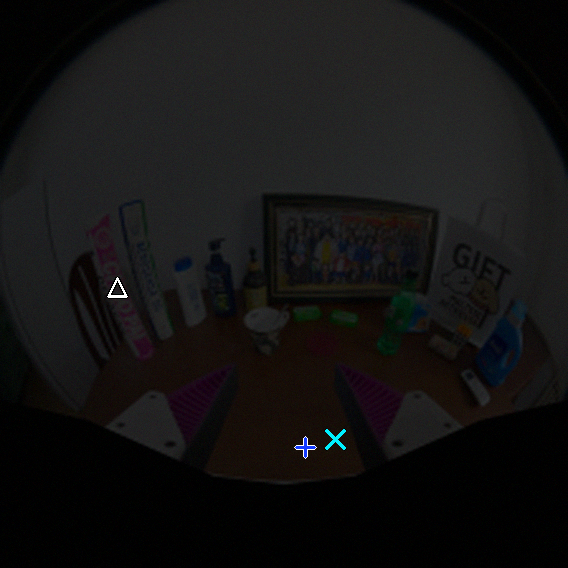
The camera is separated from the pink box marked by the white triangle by 39.6 cm.
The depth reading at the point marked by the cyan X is 34.3 cm.
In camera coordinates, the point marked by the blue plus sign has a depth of 33.3 cm.
